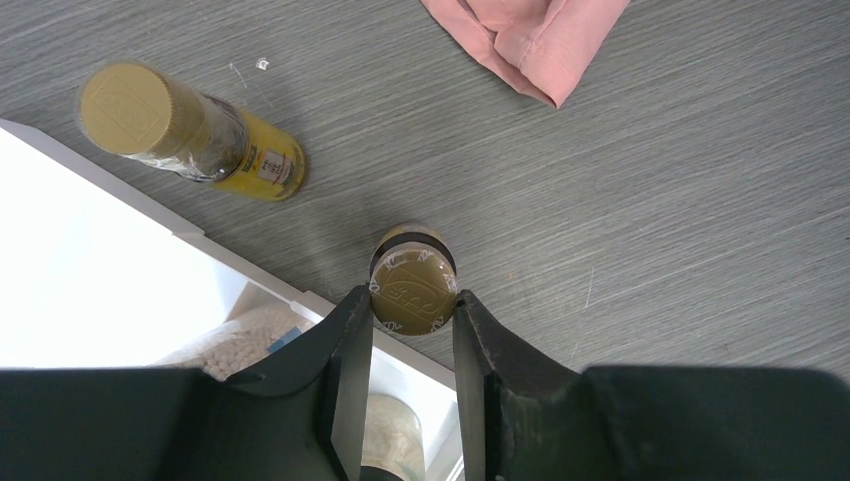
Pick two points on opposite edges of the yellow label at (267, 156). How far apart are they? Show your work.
Real span: about 3.7 cm
Opposite edges: (253, 197), (277, 130)
Span in the image = sqrt((277 - 253)^2 + (197 - 130)^2) = 71 px
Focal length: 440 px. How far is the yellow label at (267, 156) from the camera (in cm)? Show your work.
Distance from the camera = focal length * real span / span in the image = 440 * 3.7 / 71 = 22.9 cm
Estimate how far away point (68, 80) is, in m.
0.273
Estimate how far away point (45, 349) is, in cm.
27.8
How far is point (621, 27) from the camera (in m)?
0.281
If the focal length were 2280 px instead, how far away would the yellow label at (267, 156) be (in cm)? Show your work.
Distance from the camera = focal length * real span / span in the image = 2280 * 3.7 / 71 = 118.8 cm
